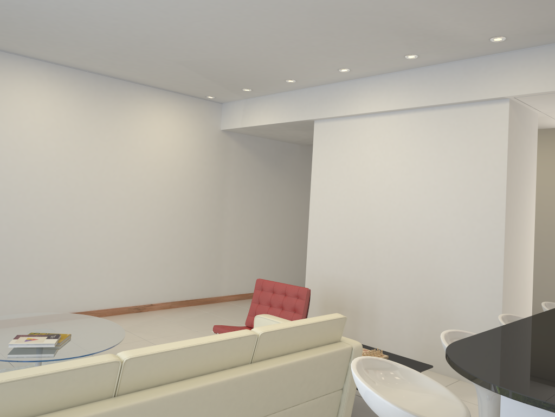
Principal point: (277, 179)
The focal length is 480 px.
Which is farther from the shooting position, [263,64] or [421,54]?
[263,64]

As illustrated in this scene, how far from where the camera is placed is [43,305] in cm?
585

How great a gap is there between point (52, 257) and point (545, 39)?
5826 millimetres

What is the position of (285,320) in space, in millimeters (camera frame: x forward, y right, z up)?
(3643, 60, -1061)

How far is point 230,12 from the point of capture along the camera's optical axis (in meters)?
4.02

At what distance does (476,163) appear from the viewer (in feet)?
15.7

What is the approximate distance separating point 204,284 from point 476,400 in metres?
4.38

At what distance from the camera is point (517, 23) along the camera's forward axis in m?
3.90

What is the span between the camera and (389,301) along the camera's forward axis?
5.36 metres

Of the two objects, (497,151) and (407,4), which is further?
(497,151)

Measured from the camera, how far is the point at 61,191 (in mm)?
5990

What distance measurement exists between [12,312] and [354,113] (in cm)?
467

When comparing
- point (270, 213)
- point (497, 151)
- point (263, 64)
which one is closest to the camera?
point (497, 151)

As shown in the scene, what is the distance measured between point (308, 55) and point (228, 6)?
1357mm

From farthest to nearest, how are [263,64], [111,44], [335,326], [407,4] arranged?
[263,64] > [111,44] > [407,4] > [335,326]

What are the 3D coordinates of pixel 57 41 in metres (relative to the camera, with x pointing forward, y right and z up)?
(5.07, -2.32, 1.46)

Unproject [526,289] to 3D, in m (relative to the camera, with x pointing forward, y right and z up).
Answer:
(4.93, 2.55, -1.12)

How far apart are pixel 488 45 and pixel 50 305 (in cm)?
570

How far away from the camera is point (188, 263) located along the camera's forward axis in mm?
7296

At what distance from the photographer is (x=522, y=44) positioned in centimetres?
436

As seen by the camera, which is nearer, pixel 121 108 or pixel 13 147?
pixel 13 147

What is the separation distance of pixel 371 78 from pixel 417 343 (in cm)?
301

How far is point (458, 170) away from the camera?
193 inches
